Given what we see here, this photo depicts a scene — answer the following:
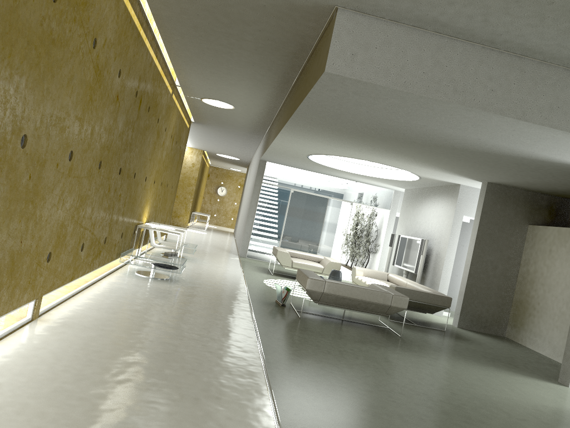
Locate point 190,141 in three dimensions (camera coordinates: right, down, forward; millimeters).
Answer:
(-3486, -2668, 18132)

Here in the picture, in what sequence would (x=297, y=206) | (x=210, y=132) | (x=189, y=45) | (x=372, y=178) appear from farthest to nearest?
(x=210, y=132) → (x=297, y=206) → (x=372, y=178) → (x=189, y=45)

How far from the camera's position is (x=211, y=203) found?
28304mm

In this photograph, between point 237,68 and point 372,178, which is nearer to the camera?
point 237,68

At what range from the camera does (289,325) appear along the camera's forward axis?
20.2ft

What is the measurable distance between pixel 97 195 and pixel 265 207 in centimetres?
824

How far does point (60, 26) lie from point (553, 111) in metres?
4.41

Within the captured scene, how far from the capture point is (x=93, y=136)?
4821 mm

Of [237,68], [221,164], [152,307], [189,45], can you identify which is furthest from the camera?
[221,164]

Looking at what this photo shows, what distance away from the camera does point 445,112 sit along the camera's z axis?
5.06 m

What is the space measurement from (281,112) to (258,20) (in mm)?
3768

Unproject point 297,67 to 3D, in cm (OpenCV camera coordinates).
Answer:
(17, -195, 658)

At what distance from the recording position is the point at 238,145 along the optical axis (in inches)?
646

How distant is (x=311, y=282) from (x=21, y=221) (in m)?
4.02

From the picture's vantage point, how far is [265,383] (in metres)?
3.89

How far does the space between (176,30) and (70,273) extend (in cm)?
320

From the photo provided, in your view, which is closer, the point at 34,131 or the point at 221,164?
the point at 34,131

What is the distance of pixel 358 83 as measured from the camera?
470 centimetres

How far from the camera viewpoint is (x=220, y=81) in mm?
8218

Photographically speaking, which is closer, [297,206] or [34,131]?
[34,131]

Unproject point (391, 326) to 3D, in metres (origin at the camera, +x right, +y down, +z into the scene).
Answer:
(1.64, 1.74, 7.65)

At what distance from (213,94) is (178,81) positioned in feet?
2.47

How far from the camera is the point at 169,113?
9.30m
